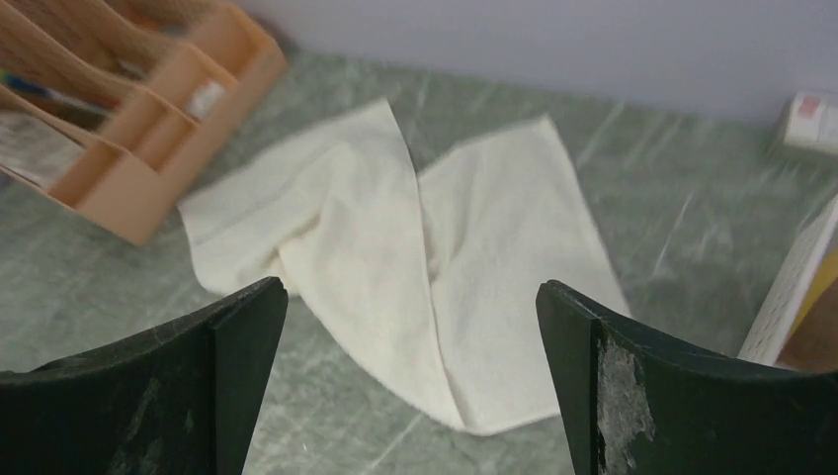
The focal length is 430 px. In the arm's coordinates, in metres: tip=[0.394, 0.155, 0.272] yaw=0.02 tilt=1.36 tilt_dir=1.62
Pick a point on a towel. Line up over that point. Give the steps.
Towel: at (414, 257)
Where the gripper would land: (472, 395)
Gap right in the picture ~ -0.053 m
Gap up in the picture ~ 0.138 m
Picture right, in the arm's axes = (cos(yaw), sin(yaw)) = (cos(0.02), sin(0.02)) = (1.000, 0.020)
Picture up, in the arm's axes = (-sin(yaw), cos(yaw)) = (-0.020, 1.000)
Move = gap right * picture right + gap up * picture up = -0.053 * (1.000, 0.020) + 0.138 * (-0.020, 1.000) = (-0.056, 0.137) m
Goal = tip + move = (0.394, 0.155) + (-0.056, 0.137) = (0.338, 0.292) m
Distance to move = sqrt((-0.056)**2 + 0.137**2) = 0.148 m
Lined up before moving (within 0.02 m)? 0.148 >= 0.02, so no
